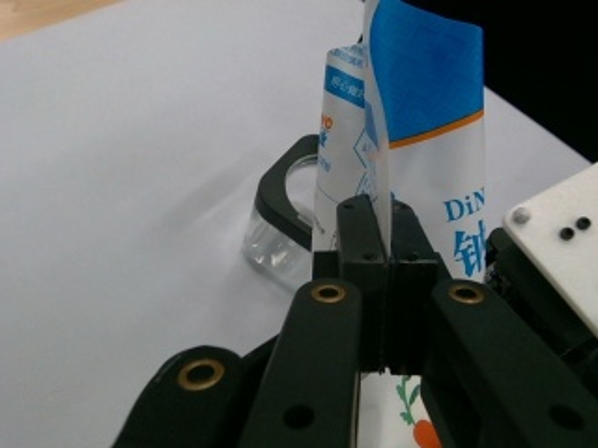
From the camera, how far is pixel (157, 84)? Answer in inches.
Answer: 14
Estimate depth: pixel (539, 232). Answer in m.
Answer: 0.13
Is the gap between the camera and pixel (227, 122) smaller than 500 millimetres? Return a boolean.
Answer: True
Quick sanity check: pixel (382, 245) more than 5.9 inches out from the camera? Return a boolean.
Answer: False
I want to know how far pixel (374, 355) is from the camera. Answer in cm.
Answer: 8
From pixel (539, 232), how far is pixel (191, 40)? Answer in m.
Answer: 0.38
